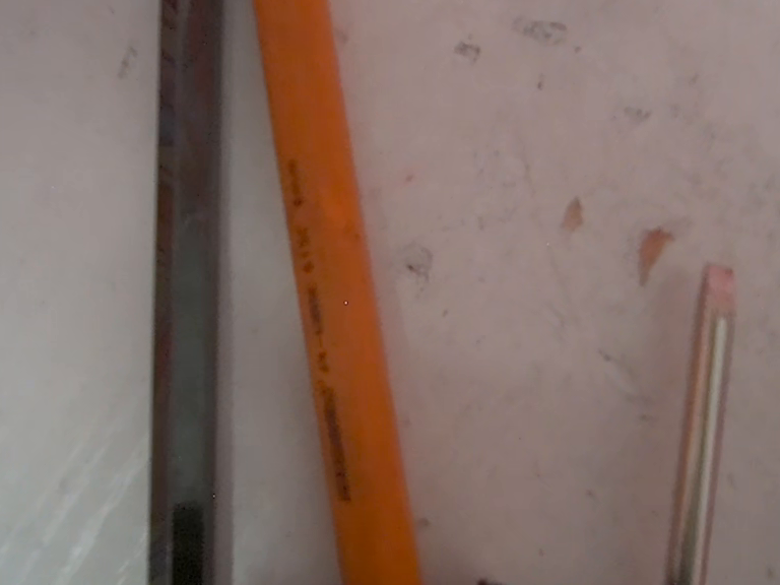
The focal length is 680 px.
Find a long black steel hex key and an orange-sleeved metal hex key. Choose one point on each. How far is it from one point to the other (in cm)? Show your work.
Long black steel hex key: pixel (188, 161), depth ≈ 10.1 cm
Orange-sleeved metal hex key: pixel (310, 161), depth ≈ 9.4 cm
Difference in the image plane ≈ 1.9 cm
Depth difference = 10.1 − 9.4 = 0.7 cm
Total distance = √(difference in the image plane² + depth difference²) = √(1.9² + 0.7²) = 2.0 cm
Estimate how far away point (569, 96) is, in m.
0.103
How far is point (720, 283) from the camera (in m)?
0.100
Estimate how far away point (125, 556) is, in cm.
10.1
